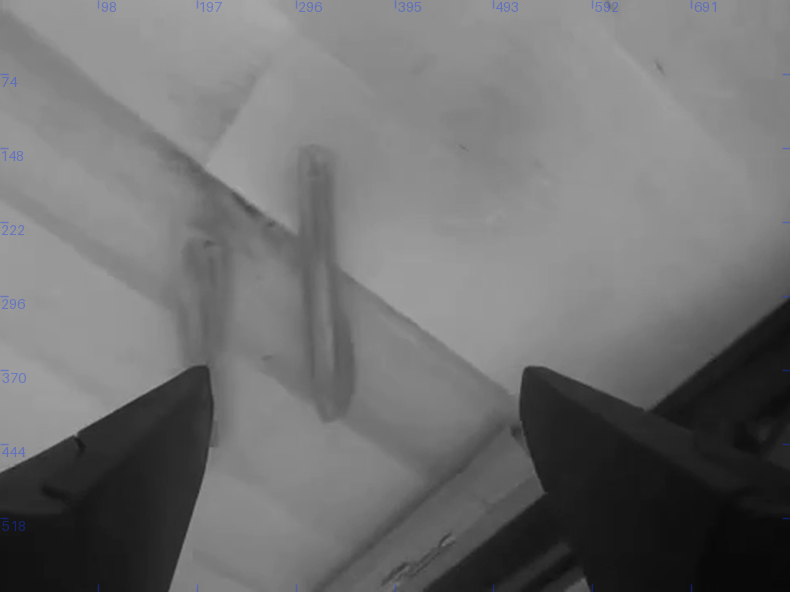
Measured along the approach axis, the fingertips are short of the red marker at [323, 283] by 5.6cm.
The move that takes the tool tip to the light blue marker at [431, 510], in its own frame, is 3.0cm right, 8.0cm down and 5.5cm forward.
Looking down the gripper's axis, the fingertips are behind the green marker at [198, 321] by 6.0cm.
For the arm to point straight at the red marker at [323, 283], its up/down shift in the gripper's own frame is 0.4cm up.
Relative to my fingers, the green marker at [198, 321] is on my left.
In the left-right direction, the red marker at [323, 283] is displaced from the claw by 0.9cm left.
